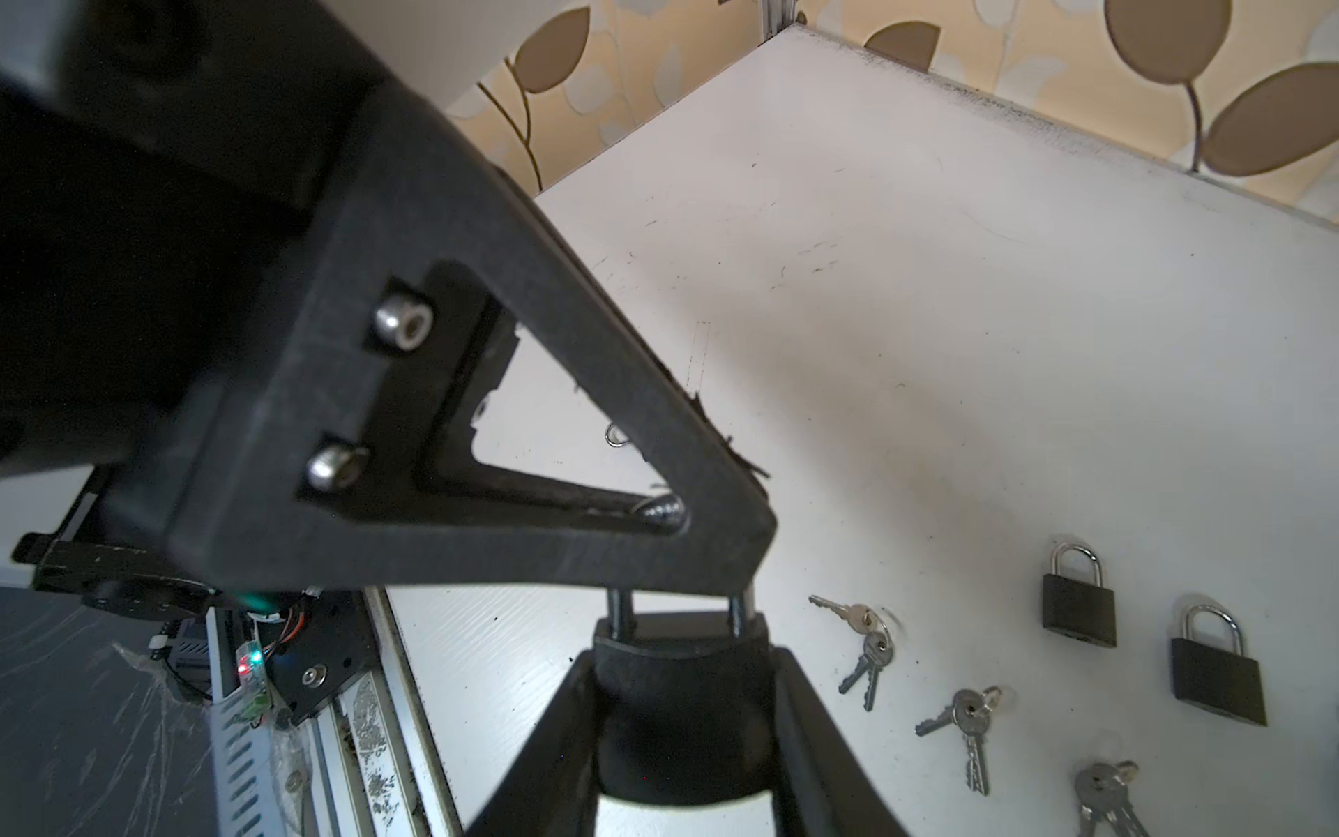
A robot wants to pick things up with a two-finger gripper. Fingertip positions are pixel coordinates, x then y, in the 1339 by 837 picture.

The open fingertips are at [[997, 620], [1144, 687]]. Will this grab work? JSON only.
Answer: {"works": false, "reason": "slips"}

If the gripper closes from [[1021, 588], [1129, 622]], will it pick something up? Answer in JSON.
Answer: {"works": true}

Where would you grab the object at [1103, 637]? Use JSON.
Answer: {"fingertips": [[1020, 575], [1130, 606]]}

